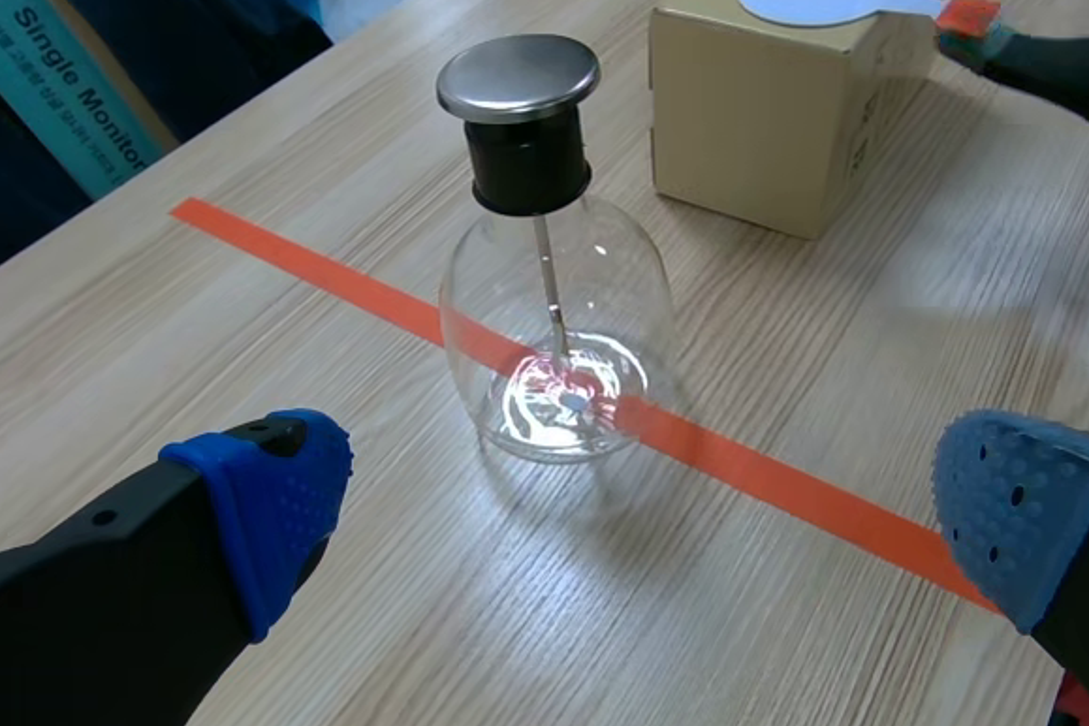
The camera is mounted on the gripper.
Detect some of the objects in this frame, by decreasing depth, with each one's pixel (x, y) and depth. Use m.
1. orange tape strip: [881, 533]; 0.280 m
2. clear glass bottle: [555, 305]; 0.259 m

